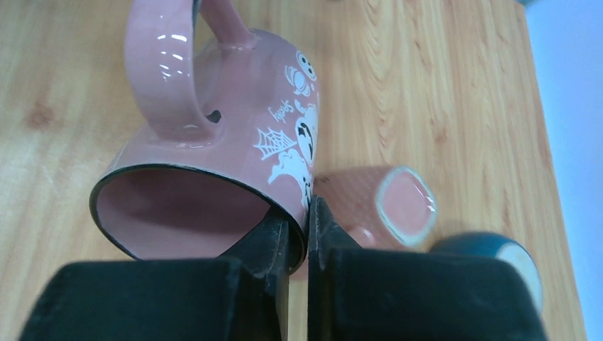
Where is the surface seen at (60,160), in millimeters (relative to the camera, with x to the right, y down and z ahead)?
(-139, -5, 177)

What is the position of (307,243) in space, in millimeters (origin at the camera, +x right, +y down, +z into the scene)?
(3, 22, 89)

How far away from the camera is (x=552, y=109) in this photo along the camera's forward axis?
47.5 centimetres

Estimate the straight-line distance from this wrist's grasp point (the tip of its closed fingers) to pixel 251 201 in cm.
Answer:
1.8

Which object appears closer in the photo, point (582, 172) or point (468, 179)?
point (468, 179)

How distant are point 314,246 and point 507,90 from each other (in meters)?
0.473

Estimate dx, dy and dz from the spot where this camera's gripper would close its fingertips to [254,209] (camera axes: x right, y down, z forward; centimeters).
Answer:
(-1.6, 0.2, 0.2)

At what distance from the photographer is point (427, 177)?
1.038 ft

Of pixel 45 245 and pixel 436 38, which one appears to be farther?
pixel 436 38

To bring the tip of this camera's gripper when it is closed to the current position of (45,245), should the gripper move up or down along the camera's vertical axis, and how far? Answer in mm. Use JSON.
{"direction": "down", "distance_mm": 24}

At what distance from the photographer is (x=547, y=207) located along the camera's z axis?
41.3 centimetres

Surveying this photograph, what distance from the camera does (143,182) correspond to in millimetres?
131

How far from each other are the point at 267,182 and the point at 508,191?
0.389 meters

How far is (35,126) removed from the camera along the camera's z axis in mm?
175

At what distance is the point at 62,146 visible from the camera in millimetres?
179

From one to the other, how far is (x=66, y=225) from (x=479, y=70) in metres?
0.474

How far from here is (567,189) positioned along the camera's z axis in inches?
17.44

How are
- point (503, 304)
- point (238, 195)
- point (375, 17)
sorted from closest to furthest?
point (503, 304) → point (238, 195) → point (375, 17)

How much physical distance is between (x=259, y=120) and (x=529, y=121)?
1.576ft

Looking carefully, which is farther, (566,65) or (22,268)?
(566,65)

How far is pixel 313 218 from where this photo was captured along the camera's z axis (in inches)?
4.34

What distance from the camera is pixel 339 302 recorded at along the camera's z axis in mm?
32

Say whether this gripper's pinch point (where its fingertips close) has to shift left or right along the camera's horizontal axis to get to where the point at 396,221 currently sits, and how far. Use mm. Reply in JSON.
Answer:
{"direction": "right", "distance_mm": 60}

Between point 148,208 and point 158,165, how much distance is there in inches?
2.00

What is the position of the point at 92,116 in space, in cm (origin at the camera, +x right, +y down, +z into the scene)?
(-12.9, -3.3, 18.9)

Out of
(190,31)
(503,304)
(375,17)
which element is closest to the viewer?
(503,304)
